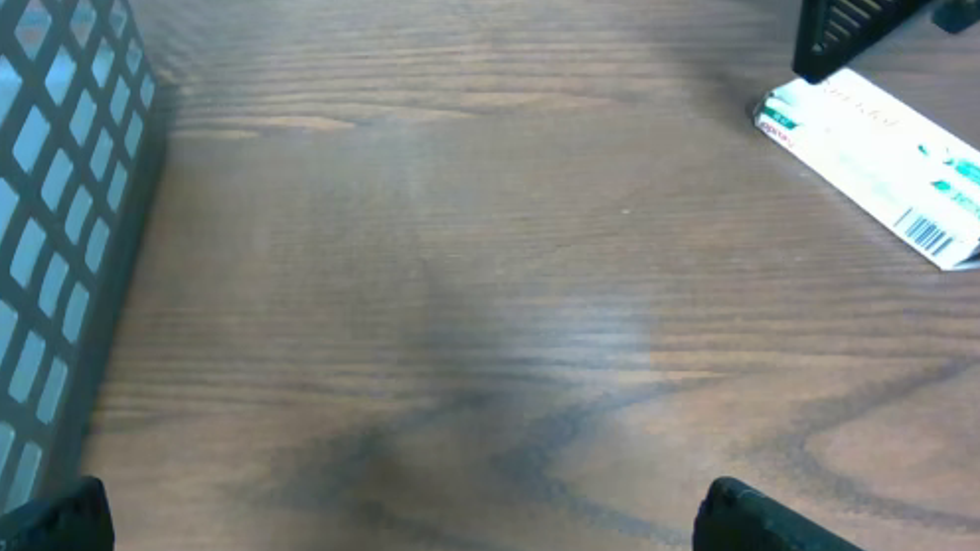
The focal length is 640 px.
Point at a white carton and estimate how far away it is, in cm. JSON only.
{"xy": [931, 186], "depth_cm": 31.3}
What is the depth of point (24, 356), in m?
0.239
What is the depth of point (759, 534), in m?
0.079
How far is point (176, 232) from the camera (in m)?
0.363
